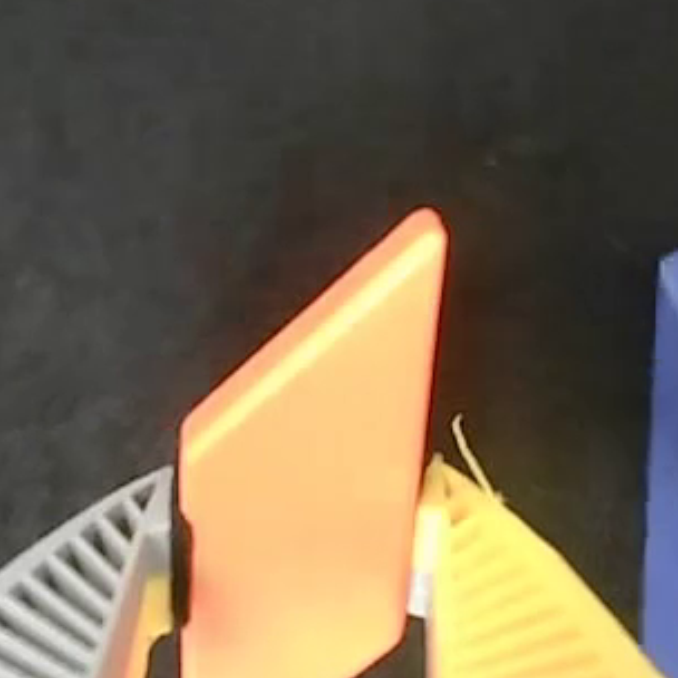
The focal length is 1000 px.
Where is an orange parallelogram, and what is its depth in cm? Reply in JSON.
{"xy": [304, 453], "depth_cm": 11.3}
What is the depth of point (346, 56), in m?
0.117
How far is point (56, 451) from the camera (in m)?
0.135
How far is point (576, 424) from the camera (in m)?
0.135
